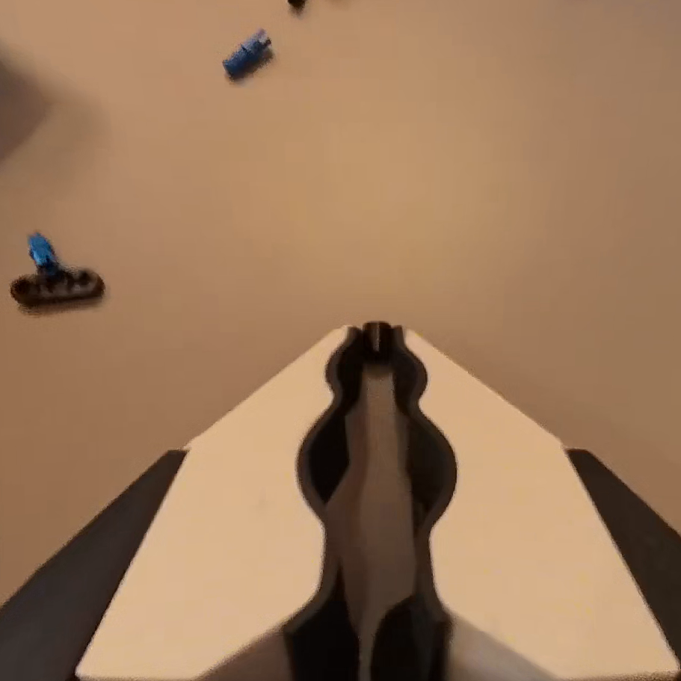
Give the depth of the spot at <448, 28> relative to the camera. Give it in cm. 18.7
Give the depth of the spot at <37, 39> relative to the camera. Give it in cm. 20.3
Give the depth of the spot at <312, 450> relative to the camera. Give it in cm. 9.6
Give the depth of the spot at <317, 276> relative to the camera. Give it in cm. 16.4
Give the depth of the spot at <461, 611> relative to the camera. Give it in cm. 6.6
